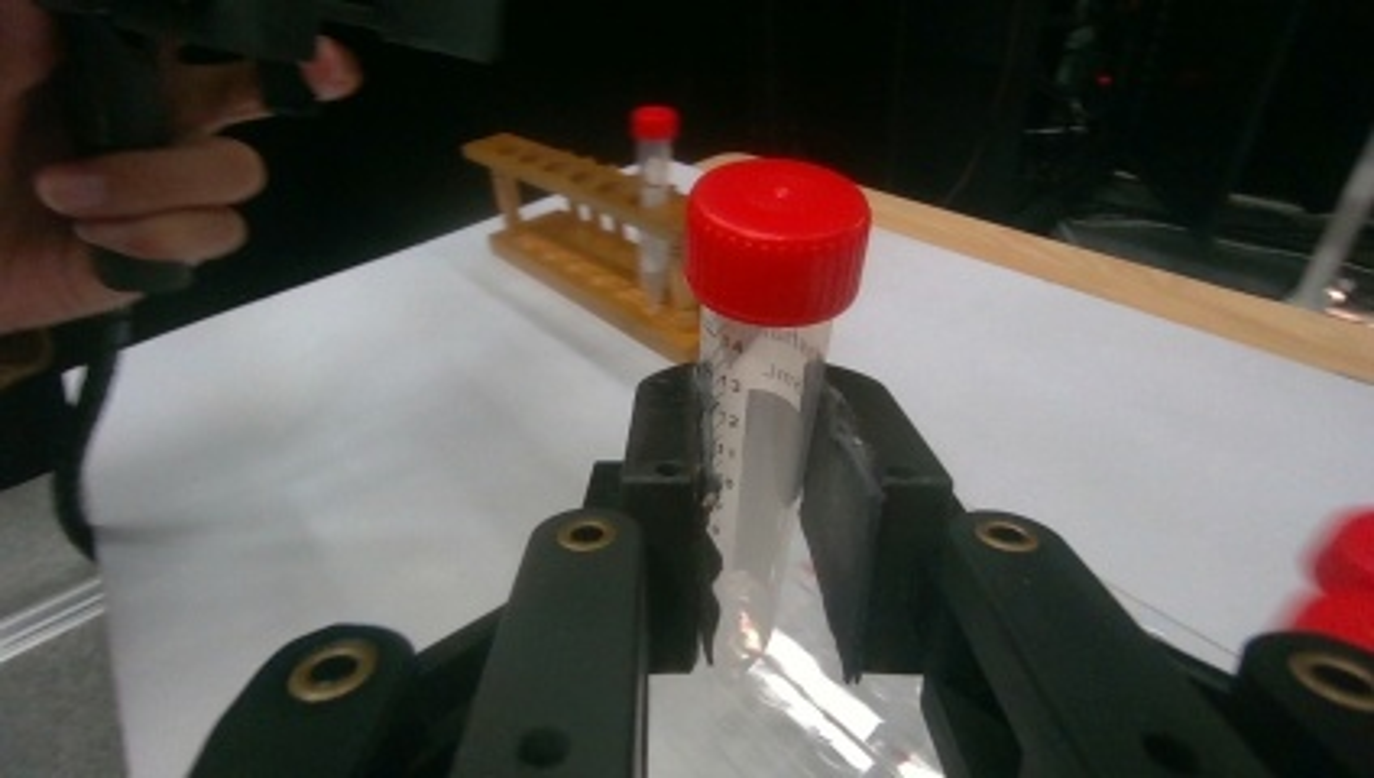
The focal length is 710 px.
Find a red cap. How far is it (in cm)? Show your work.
Location: (776, 244)
Opposite edges: (685, 243), (866, 243)
Span in pixels = 866 - 685 = 181 px
True span ≈ 1.7 cm
Depth = focal length × true span / span in pixels = 710 × 1.7 / 181 = 6.7 cm
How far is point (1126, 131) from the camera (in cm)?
185.4
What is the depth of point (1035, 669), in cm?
5.2
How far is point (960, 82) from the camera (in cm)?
139.8
